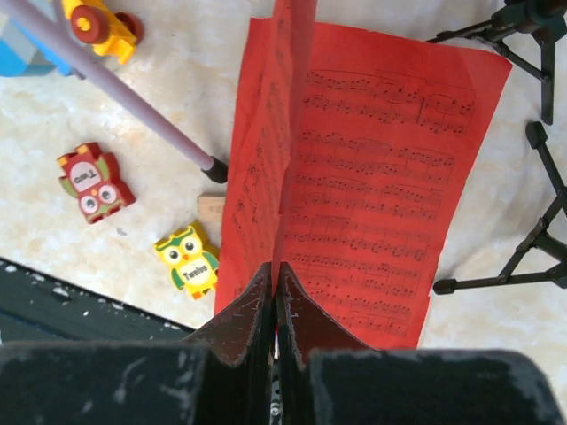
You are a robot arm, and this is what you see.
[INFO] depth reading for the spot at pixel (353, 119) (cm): 32.4
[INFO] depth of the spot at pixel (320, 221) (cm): 34.5
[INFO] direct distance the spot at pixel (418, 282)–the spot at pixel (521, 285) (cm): 9.9
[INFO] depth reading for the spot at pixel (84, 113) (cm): 36.8
